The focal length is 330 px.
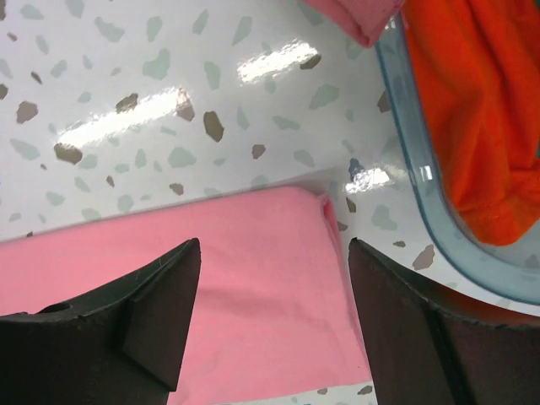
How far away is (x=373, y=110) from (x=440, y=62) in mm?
61

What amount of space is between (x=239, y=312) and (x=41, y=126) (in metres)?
0.204

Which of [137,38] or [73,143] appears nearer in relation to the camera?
[137,38]

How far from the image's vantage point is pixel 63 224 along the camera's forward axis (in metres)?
0.264

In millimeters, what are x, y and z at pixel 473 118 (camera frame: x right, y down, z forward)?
(93, -42, 155)

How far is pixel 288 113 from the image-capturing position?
0.215m

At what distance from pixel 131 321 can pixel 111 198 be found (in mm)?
197

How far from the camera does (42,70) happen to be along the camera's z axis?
0.724 feet

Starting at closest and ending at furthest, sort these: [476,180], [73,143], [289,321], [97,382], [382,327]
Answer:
[97,382], [382,327], [476,180], [73,143], [289,321]

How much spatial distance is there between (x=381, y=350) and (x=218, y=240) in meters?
0.170

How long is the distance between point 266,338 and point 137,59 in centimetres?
23.5

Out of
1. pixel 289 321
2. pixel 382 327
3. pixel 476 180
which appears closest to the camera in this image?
pixel 382 327

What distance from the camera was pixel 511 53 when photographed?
167 millimetres

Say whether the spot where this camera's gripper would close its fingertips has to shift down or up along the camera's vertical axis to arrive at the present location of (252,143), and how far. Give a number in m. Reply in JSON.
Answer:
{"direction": "up", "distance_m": 0.061}

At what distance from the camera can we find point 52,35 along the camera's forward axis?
0.212 metres

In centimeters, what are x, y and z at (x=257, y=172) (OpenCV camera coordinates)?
(-1.3, -2.4, 23.2)

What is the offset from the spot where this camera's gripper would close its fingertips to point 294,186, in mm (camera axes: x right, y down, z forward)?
(14, -32, 83)

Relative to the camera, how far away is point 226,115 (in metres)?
0.220

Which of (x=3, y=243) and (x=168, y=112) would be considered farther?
(x=3, y=243)

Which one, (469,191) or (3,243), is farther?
(3,243)

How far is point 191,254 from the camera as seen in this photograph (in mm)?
134

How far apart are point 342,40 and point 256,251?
15.5 cm

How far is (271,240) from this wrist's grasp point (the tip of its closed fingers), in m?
0.100

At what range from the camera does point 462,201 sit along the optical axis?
0.167 metres

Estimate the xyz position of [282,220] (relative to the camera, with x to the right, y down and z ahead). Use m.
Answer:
(0.004, 0.009, 0.243)

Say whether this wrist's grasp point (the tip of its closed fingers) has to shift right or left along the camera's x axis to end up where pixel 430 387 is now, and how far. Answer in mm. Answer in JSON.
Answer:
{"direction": "right", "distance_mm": 35}

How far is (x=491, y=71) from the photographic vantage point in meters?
0.165
